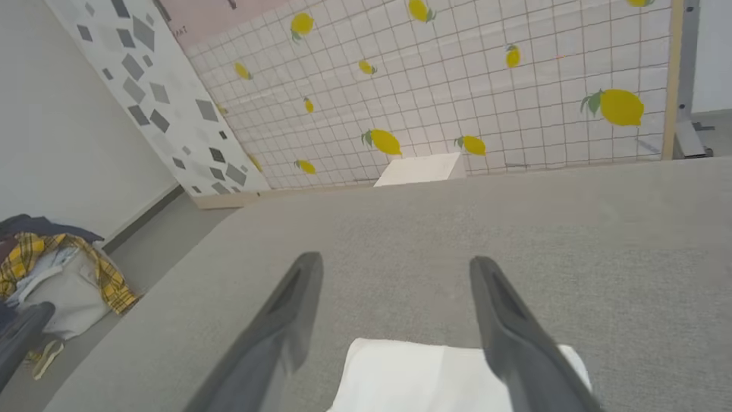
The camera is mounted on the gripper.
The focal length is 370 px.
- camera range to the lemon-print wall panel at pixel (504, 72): 85 cm
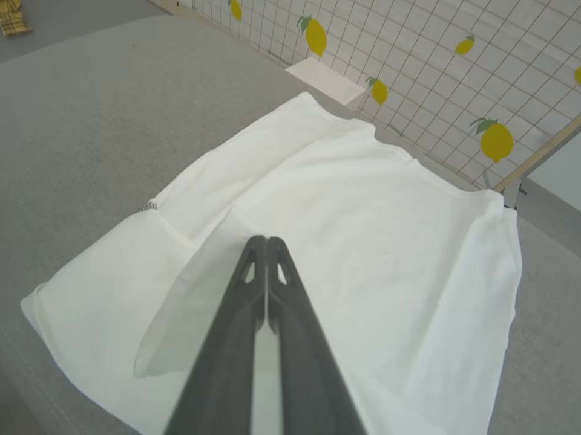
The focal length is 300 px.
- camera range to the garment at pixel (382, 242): 32 cm
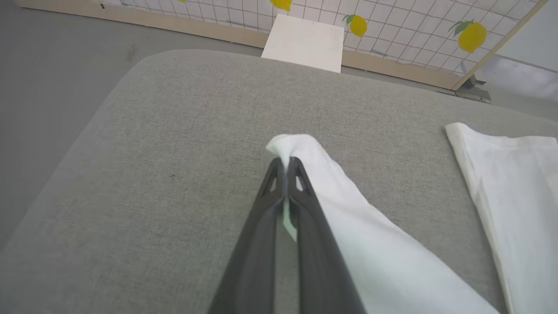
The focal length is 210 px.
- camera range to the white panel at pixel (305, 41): 63 cm
